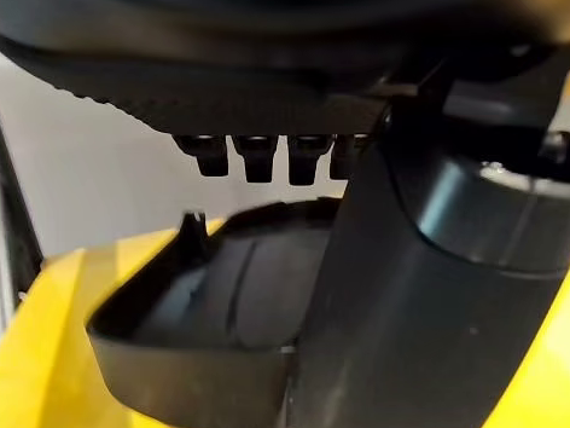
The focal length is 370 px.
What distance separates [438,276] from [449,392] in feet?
0.072

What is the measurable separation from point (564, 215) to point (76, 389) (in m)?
0.164

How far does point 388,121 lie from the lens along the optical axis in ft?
0.190

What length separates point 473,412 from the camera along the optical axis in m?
0.062

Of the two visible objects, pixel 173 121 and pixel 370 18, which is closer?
pixel 370 18

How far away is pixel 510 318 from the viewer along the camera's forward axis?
54mm

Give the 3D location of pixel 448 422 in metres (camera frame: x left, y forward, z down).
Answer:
(-0.028, 0.063, 0.036)

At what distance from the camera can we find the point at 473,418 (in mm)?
62

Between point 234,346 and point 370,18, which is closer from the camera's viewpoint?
point 370,18

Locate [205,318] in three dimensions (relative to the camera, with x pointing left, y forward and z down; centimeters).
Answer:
(2.8, 12.6, 3.6)

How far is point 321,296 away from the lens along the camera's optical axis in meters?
0.071

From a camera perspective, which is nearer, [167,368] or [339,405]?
[339,405]

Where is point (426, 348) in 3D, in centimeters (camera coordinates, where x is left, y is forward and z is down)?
(-2.2, 5.7, 2.1)

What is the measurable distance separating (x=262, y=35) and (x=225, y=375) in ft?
0.249

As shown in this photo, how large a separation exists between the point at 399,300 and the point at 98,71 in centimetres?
6.2

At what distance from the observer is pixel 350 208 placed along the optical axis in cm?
6.2

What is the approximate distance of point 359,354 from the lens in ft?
0.201

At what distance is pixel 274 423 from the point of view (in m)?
0.089

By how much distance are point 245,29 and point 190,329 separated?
102 mm

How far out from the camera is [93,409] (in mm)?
132
